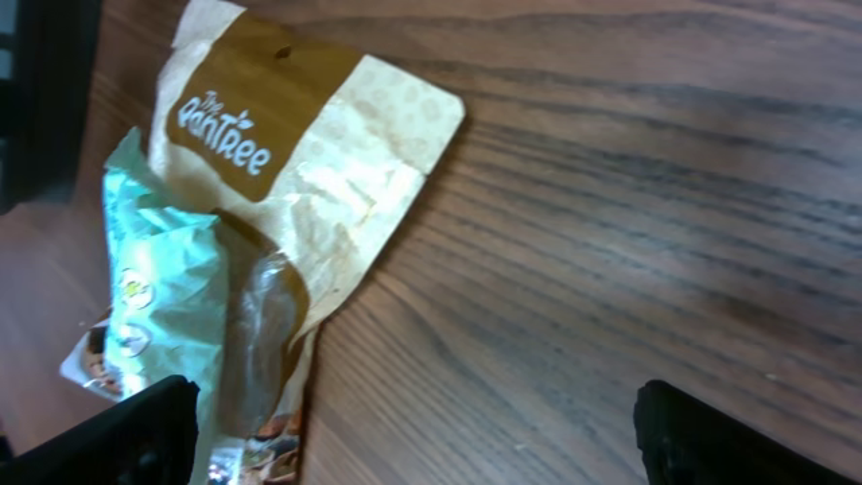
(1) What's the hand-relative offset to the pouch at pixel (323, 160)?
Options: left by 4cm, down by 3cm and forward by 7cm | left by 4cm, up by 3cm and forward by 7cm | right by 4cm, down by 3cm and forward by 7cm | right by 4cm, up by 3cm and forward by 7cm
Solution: left by 4cm, up by 3cm and forward by 7cm
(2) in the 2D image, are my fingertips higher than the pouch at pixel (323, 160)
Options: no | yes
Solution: no
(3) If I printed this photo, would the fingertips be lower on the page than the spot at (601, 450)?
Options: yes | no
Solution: no
